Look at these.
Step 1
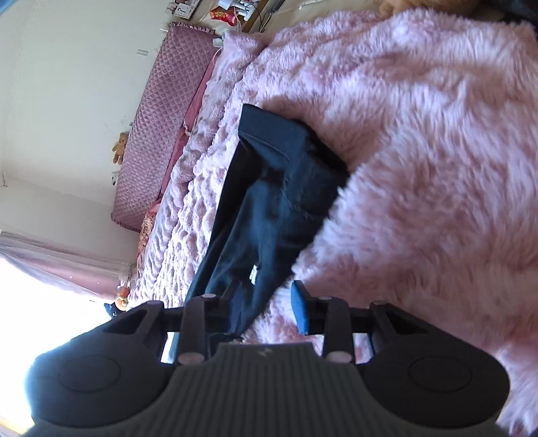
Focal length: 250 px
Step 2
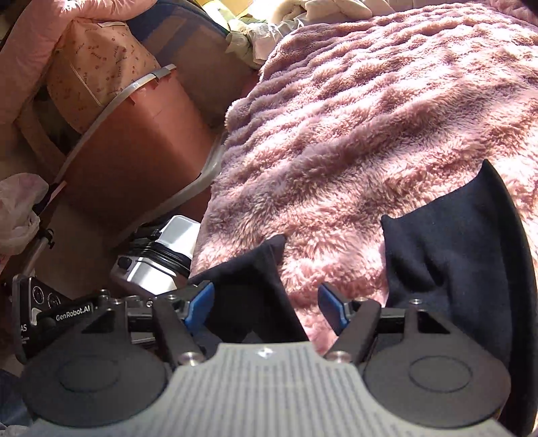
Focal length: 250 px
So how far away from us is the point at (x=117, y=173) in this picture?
0.72 m

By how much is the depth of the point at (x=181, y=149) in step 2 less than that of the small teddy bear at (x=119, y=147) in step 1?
1.36 m

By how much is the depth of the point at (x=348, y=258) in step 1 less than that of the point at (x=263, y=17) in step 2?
0.80 m

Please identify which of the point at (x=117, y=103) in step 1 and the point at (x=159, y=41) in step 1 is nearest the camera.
the point at (x=159, y=41) in step 1

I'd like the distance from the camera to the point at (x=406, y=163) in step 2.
0.19 m

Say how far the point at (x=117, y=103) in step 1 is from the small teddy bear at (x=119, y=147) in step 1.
0.44 m

